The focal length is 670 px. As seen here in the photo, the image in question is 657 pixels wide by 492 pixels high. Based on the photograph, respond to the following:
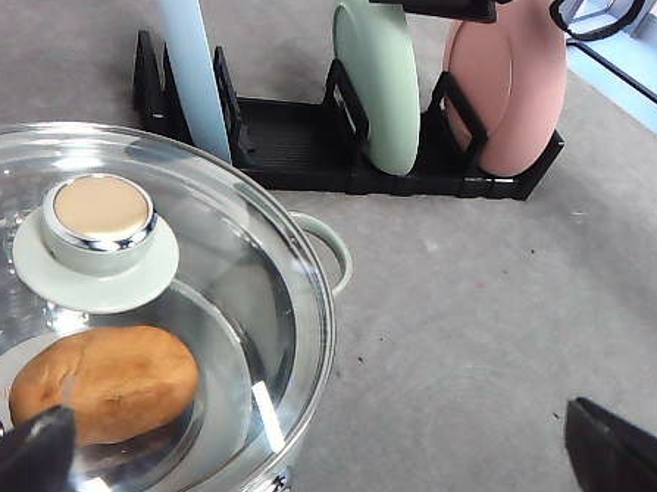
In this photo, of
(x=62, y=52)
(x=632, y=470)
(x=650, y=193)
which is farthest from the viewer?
(x=650, y=193)

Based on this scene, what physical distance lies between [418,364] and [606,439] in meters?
0.447

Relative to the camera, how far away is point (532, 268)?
2.159 feet

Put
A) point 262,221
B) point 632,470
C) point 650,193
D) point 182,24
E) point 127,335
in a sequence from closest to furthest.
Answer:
1. point 632,470
2. point 127,335
3. point 262,221
4. point 182,24
5. point 650,193

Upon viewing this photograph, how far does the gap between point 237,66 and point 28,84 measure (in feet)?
0.727

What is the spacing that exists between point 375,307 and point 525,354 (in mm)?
137

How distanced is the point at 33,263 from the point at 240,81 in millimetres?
483

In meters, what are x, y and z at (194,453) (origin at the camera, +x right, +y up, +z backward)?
(-0.080, -0.124, -0.397)

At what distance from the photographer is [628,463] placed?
0.290ft

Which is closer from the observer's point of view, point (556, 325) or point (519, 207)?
point (556, 325)

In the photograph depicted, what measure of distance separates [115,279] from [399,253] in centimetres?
36.3

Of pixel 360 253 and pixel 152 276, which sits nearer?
pixel 152 276

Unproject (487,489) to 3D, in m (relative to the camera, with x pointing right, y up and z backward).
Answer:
(0.113, -0.174, -0.474)

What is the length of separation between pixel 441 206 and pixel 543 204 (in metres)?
0.132

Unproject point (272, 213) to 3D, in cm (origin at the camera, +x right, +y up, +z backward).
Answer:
(-3.4, 2.0, -40.4)

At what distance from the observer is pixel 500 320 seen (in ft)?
1.953

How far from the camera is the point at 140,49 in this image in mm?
604

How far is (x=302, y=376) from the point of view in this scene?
13.10 inches

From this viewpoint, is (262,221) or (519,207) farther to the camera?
(519,207)

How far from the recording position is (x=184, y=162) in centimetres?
41.3

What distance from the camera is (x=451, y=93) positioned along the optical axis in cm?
69.7

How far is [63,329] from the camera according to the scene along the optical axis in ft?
1.434

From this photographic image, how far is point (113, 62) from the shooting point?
688 millimetres
